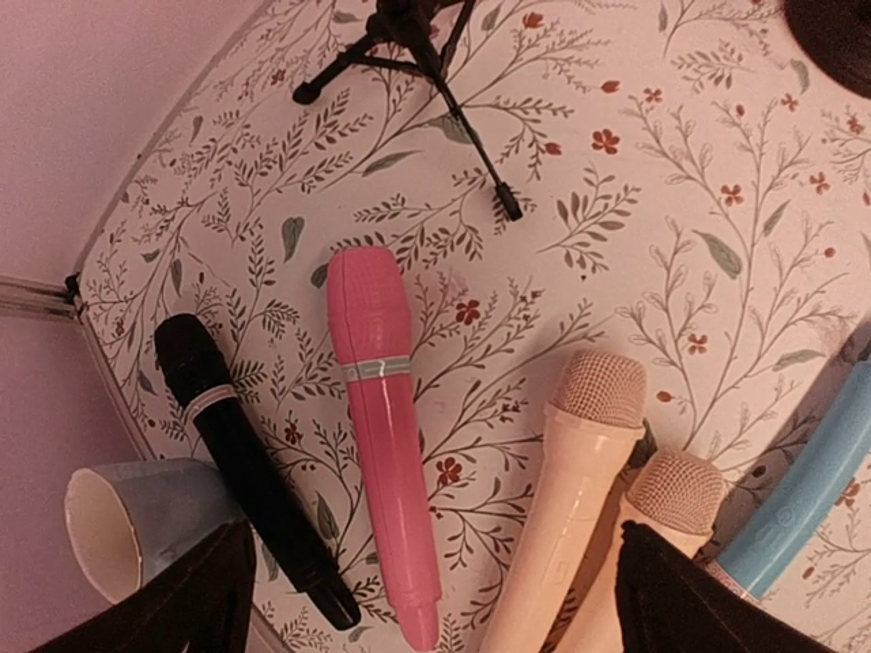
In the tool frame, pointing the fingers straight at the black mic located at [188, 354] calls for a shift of 16.1 cm to the left and 5.2 cm down.
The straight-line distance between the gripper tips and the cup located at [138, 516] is 18.9 cm.
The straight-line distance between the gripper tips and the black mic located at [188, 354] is 24.6 cm.
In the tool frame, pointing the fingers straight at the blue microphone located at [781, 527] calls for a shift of 16.7 cm to the right and 7.2 cm down.
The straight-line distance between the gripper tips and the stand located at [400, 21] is 23.5 cm.
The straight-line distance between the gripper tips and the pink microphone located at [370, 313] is 15.3 cm.
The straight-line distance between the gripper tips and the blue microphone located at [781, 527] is 18.7 cm.
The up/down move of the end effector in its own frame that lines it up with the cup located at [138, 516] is 8.8 cm down.
